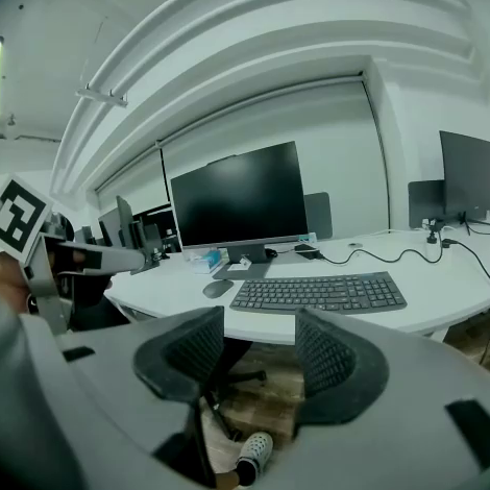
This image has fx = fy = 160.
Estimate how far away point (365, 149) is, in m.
0.824
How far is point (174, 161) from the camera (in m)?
1.238
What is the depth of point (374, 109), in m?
0.723
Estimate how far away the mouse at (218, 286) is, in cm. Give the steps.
True span ≈ 8.6 cm
Opposite edges: (206, 297), (226, 280)
Span in pixels = sqrt((226 - 206)^2 + (297 - 280)^2) = 26 px
Distance = focal length * true span / span in pixels = 160 * 8.6 / 26 = 52.9 cm
